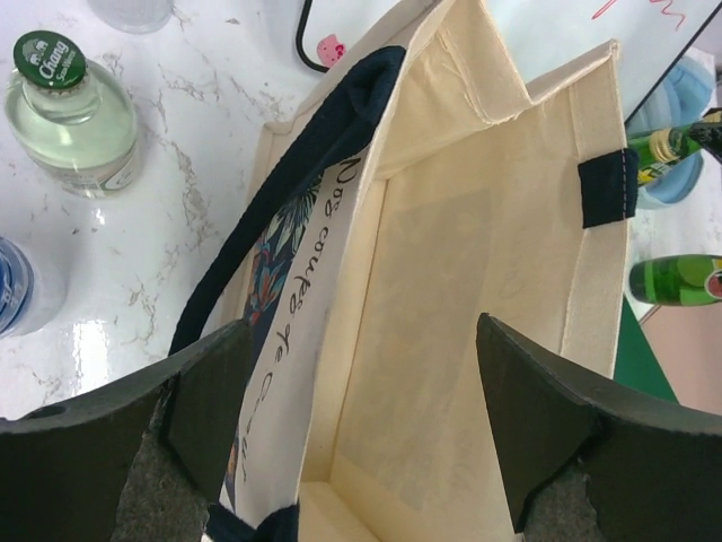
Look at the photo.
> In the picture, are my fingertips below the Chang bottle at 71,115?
Yes.
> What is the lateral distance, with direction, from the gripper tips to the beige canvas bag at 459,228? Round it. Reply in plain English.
Best guess: 7cm right.
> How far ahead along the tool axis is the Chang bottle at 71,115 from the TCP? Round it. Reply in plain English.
That'd be 12cm.
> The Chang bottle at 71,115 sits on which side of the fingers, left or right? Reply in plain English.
That's left.
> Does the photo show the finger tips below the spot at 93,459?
No.
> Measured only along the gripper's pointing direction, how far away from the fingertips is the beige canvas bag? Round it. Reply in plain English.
About 17cm along the axis.
